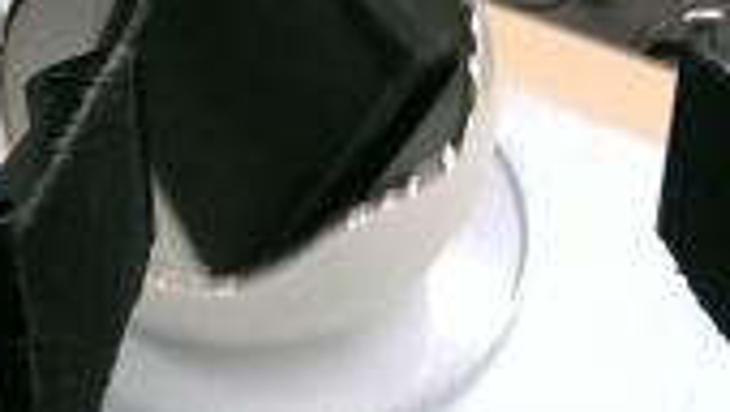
Operator: Depth to point 392,130, please.
Robot: About 20.5 cm
Operator: Depth to point 564,379, please.
Robot: About 29.1 cm
Operator: Depth to point 517,268, please.
Robot: About 30.0 cm
Operator: Depth to point 255,293, please.
Robot: About 21.2 cm
Operator: Depth to point 268,105, please.
Robot: About 22.5 cm
Operator: Depth to point 380,169, please.
Robot: About 21.7 cm
